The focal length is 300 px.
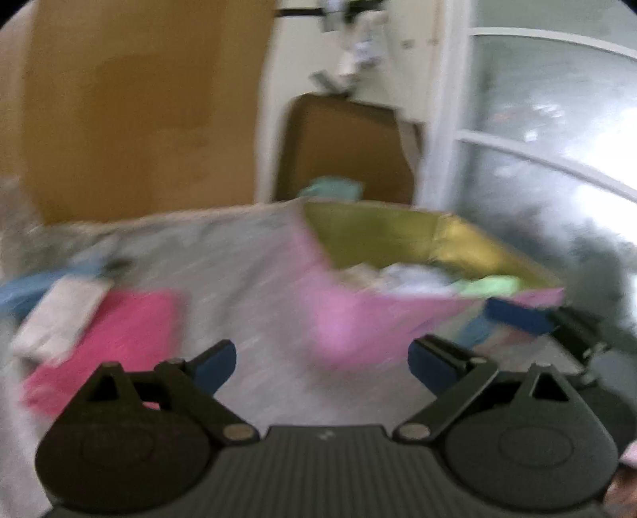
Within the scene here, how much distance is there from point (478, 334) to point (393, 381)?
0.325 feet

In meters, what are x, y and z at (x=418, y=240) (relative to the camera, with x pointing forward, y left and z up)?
(0.538, -0.172, 0.055)

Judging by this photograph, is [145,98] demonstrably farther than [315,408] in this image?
Yes

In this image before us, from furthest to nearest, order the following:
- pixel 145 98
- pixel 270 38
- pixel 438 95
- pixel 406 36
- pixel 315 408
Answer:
1. pixel 438 95
2. pixel 406 36
3. pixel 270 38
4. pixel 145 98
5. pixel 315 408

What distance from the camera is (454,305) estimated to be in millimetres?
223

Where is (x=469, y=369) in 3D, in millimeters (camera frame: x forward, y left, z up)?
(89, -49, -34)

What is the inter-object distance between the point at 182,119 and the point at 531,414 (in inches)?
18.84

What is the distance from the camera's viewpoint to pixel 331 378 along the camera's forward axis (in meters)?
0.21

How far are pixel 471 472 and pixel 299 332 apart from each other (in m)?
0.23

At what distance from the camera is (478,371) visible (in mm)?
82

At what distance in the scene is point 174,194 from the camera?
0.41 metres

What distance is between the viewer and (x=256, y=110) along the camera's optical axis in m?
0.41

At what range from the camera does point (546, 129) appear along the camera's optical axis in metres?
0.40

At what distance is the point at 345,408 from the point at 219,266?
0.25 m

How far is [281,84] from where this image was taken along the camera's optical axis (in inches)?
16.35

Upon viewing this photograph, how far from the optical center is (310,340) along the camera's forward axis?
0.25 meters

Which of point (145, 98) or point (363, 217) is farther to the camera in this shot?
point (363, 217)
